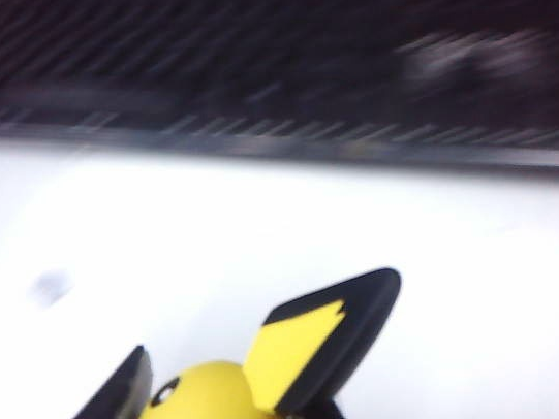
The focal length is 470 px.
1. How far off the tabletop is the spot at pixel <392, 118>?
It's 3.2 cm up.
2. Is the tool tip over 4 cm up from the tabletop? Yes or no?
yes
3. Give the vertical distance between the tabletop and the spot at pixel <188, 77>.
It's 3.7 cm up.
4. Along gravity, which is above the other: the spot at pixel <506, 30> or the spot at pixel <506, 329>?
The spot at pixel <506, 30> is higher.
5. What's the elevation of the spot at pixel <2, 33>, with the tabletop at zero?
It's 3.8 cm up.
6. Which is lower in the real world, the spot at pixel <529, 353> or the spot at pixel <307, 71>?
It's the spot at pixel <529, 353>.
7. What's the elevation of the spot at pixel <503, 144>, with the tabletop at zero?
Its height is 2.8 cm.
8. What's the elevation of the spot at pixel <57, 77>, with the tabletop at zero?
It's 3.5 cm up.
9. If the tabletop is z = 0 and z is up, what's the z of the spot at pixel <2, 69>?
Its height is 3.5 cm.
